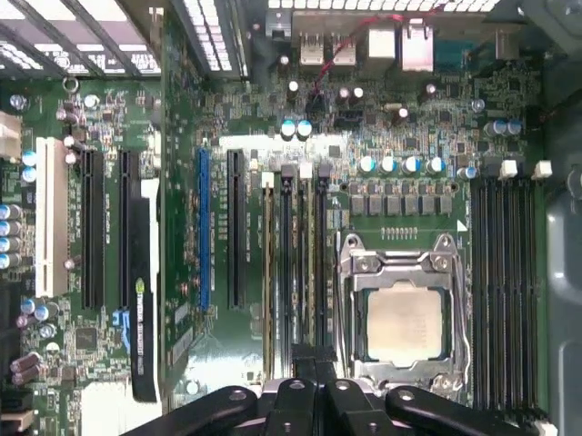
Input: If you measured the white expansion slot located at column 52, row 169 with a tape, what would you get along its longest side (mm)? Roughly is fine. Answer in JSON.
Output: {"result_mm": 86}
